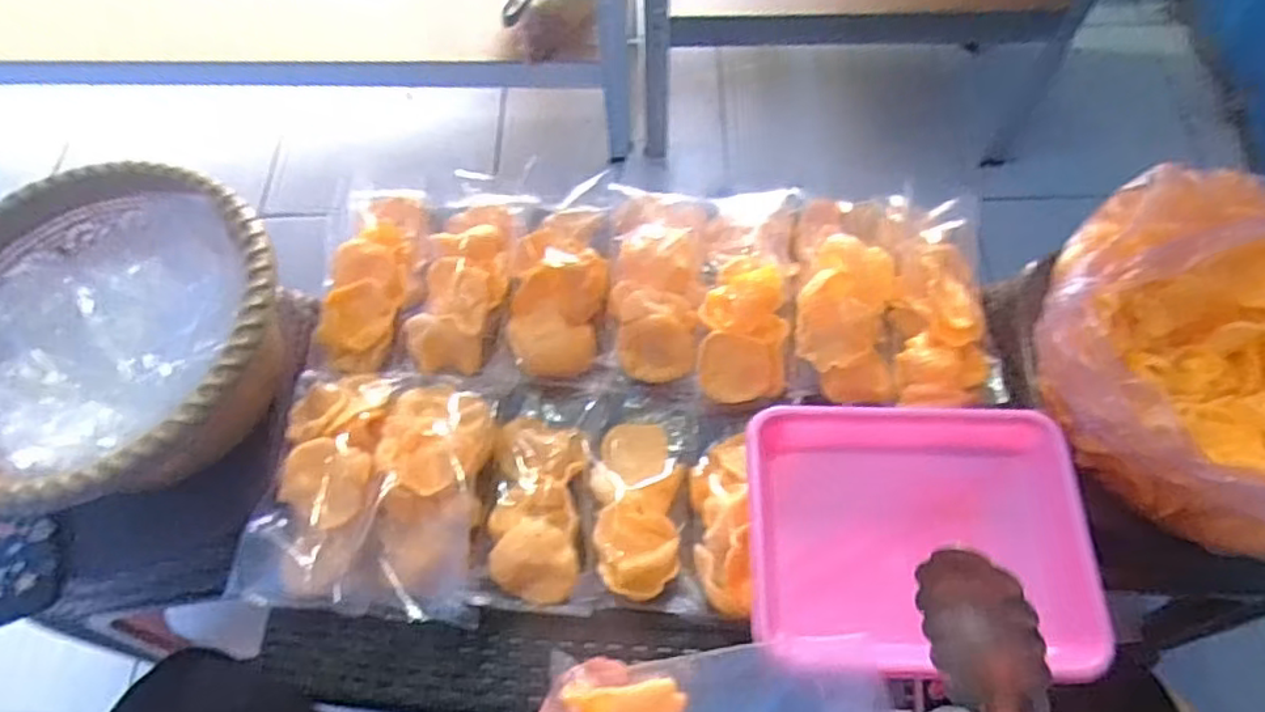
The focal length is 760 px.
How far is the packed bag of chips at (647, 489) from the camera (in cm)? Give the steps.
Opposite edges: (645, 401), (626, 601)
Actual span ≈ 15.4 cm
Span in pixels = √((645 − 626)² + (601 − 401)²) = 201 px
Depth = focal length × actual span / span in pixels = 760 × 15.4 / 201 = 58.2 cm
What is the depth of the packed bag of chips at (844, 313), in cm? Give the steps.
Opposite edges: (845, 203), (844, 404)
Actual span ≈ 16.9 cm
Span in pixels = √((845 − 844)² + (404 − 203)²) = 201 px
Depth = focal length × actual span / span in pixels = 760 × 16.9 / 201 = 63.9 cm
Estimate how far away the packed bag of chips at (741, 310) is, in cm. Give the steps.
Opposite edges: (753, 192), (742, 405)
Actual span ≈ 18.2 cm
Span in pixels = √((753 − 742)² + (405 − 192)²) = 213 px
Depth = focal length × actual span / span in pixels = 760 × 18.2 / 213 = 64.9 cm
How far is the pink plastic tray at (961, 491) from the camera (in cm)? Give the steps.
Opposite edges: (752, 544), (1093, 544)
Actual span ≈ 24.0 cm
Span in pixels = 1093 − 752 = 341 px
Depth = focal length × actual span / span in pixels = 760 × 24.0 / 341 = 53.5 cm
